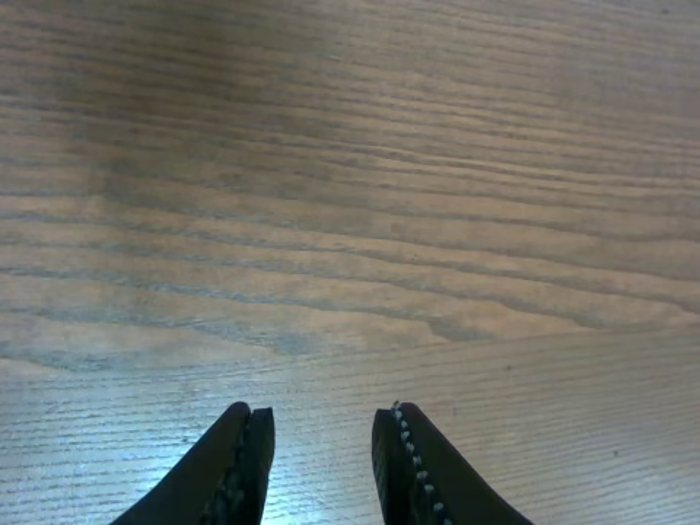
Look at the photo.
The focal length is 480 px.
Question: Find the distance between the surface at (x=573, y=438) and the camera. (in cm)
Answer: 27.6 cm

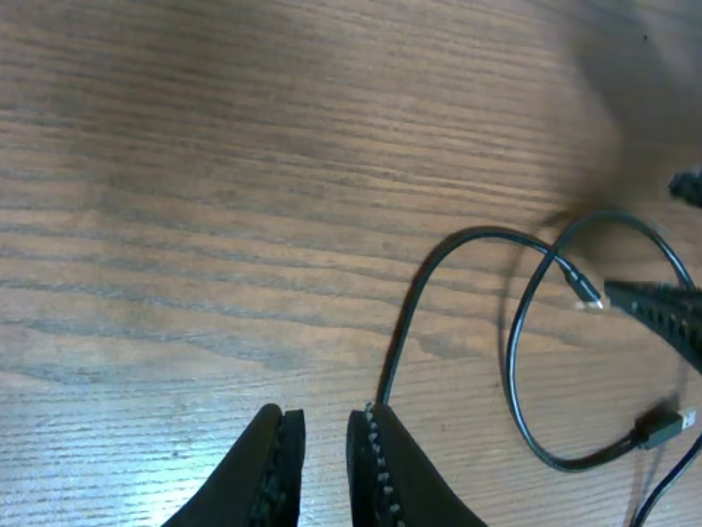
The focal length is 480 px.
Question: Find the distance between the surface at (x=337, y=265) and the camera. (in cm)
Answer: 22.7 cm

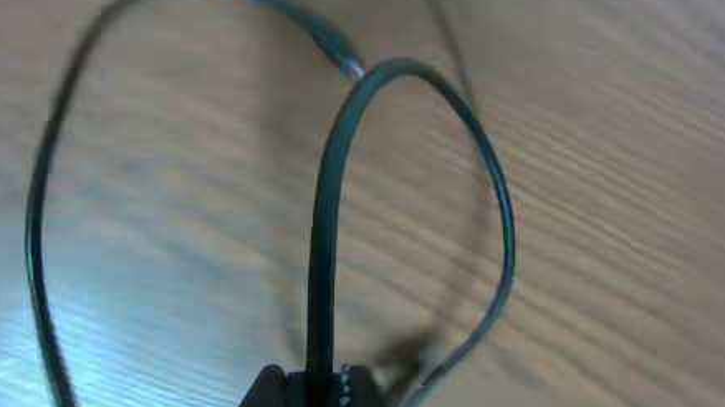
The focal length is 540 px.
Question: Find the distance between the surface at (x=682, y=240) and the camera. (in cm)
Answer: 29.9 cm

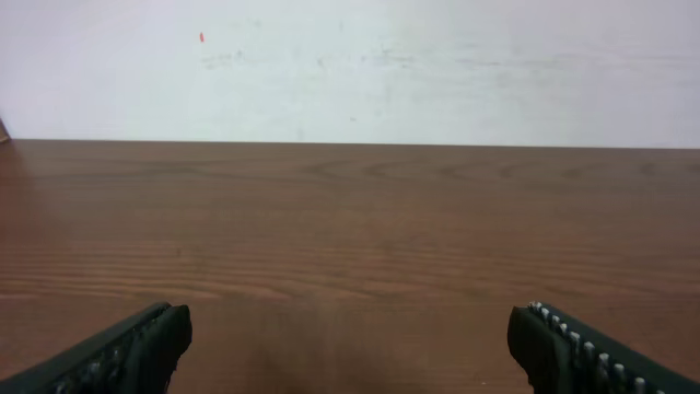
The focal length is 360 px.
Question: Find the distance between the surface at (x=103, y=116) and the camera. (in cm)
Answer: 58.0 cm

